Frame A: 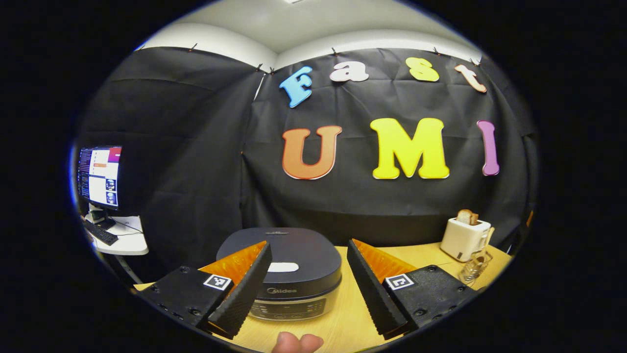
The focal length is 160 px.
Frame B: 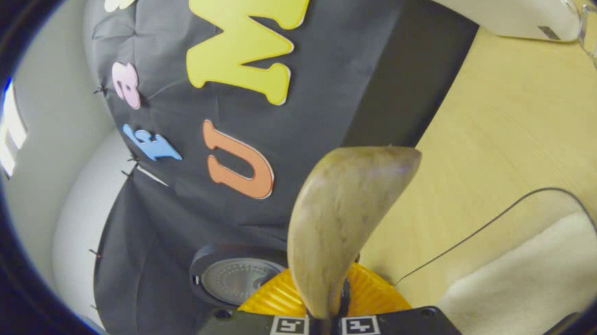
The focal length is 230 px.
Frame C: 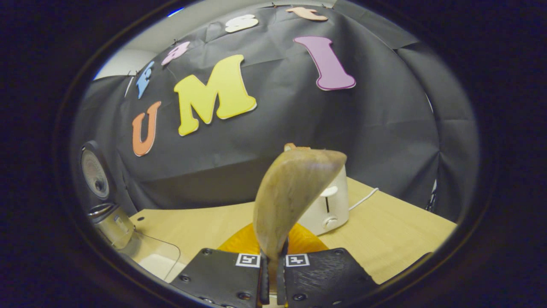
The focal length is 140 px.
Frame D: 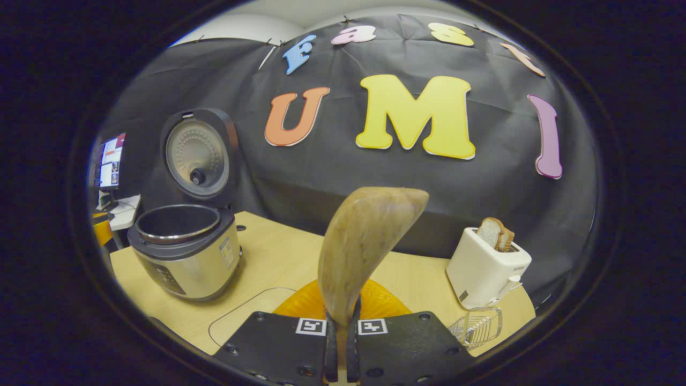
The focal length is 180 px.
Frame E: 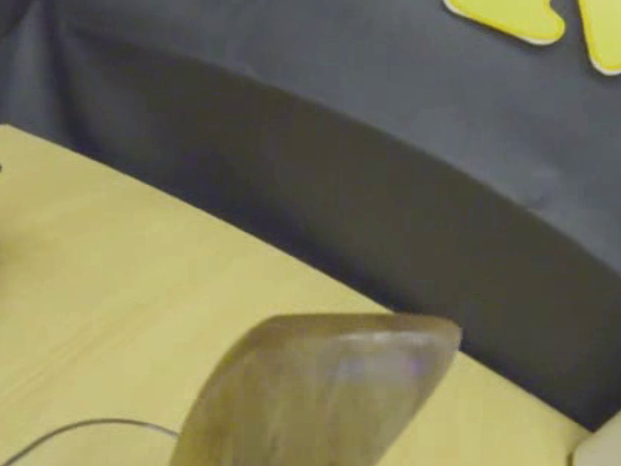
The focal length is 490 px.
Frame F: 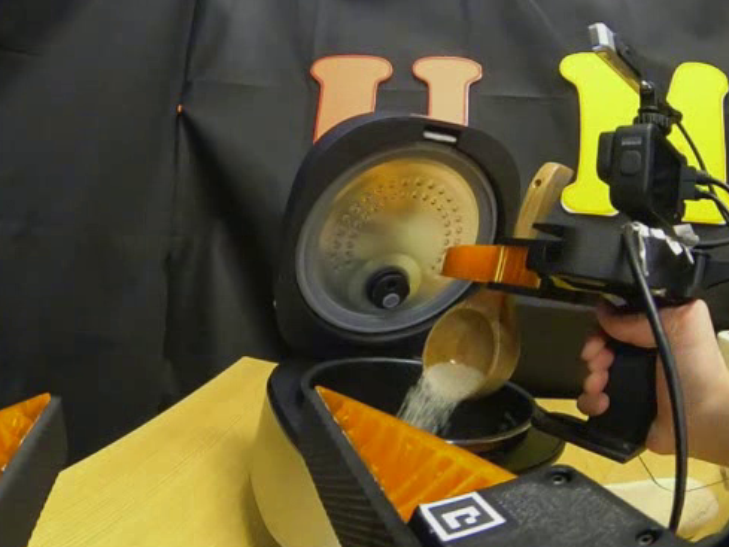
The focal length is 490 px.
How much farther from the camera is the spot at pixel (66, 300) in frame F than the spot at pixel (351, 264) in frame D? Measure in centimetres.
65.1

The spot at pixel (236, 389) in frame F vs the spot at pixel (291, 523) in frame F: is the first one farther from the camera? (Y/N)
Y

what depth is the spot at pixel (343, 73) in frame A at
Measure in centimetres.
65.4

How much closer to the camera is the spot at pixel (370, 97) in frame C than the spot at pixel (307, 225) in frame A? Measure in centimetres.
27.1

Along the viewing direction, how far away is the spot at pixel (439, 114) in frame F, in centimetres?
77.5

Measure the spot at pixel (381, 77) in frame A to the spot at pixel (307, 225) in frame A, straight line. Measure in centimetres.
88.4

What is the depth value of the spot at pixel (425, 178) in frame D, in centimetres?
44.8

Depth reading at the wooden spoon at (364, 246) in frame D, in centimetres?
6.4

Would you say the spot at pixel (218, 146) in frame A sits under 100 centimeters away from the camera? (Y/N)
Y

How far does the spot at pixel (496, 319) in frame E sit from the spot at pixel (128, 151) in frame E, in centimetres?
50.1

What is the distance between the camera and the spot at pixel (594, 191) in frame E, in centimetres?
39.1

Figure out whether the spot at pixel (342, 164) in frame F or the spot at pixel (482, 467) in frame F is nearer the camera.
spot at pixel (482, 467) in frame F

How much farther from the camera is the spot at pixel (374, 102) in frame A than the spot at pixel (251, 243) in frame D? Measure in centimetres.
10.5

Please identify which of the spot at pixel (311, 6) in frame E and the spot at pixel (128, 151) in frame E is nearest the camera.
spot at pixel (311, 6) in frame E

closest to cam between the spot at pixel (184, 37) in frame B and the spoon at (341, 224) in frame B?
spoon at (341, 224) in frame B

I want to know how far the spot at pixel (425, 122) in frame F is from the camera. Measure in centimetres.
33.6

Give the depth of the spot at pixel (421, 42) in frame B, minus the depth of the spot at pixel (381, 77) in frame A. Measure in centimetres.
-26.5

